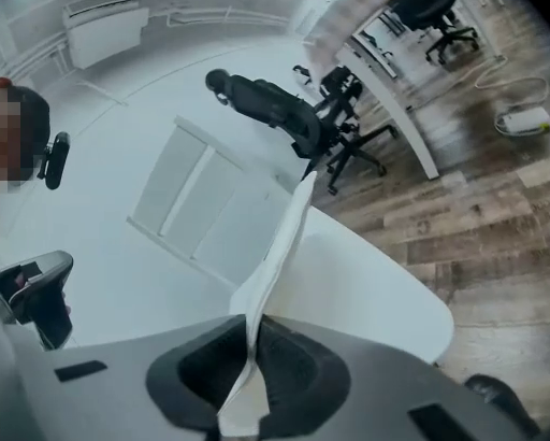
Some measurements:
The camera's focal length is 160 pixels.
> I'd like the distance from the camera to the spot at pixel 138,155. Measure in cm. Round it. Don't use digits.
Ninety-six centimetres.
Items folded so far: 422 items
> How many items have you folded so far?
I have folded 422 items so far.
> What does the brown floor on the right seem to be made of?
Wood or wood-look planks
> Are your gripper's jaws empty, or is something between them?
A thin, white, cloth-like or paper-like item is held between the jaws.
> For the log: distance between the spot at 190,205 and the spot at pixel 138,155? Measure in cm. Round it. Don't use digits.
One hundred ten centimetres.
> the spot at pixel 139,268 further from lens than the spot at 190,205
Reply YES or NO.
YES.
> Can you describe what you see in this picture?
A gripper holds a thin white item above a white surface with a rounded corner, in a room with black office chairs, desks and a brown plank floor.
